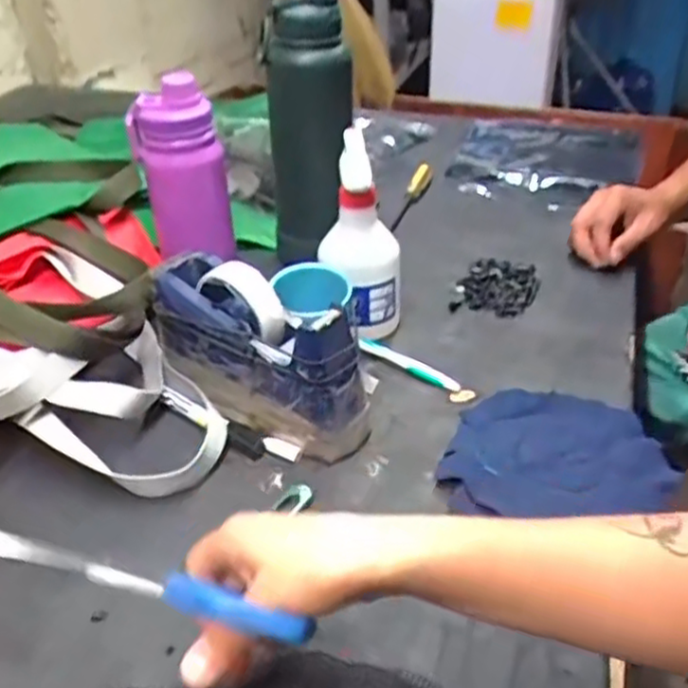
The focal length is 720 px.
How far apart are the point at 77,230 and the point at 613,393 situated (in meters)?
0.549

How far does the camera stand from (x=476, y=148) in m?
1.268

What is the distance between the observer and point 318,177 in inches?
31.21

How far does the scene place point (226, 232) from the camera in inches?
29.41

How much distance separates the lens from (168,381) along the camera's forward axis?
2.120 ft

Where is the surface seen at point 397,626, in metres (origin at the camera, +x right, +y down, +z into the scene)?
(0.033, 0.176, 0.448)

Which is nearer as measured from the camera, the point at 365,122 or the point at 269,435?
the point at 269,435

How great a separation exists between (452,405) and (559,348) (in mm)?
159

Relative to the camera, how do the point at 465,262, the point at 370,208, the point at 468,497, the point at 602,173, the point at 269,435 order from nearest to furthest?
1. the point at 468,497
2. the point at 269,435
3. the point at 370,208
4. the point at 465,262
5. the point at 602,173

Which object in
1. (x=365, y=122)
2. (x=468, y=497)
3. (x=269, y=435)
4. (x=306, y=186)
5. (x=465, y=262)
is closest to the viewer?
(x=468, y=497)

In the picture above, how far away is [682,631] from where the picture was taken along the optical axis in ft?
1.113

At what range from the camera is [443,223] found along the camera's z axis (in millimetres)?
974

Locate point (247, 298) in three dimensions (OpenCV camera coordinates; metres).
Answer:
(-0.077, -0.036, 0.581)

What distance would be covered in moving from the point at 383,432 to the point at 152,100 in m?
0.375

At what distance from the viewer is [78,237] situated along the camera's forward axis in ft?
2.335

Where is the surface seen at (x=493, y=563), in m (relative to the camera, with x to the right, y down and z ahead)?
(0.071, 0.104, 0.343)

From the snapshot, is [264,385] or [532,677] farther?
[264,385]

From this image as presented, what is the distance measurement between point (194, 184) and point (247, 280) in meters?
0.176

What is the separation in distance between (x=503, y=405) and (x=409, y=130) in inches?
26.11

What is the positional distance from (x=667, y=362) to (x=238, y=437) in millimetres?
638

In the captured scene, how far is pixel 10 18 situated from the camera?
57.55 inches

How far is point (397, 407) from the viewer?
0.634m

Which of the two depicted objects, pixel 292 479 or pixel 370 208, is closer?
pixel 292 479
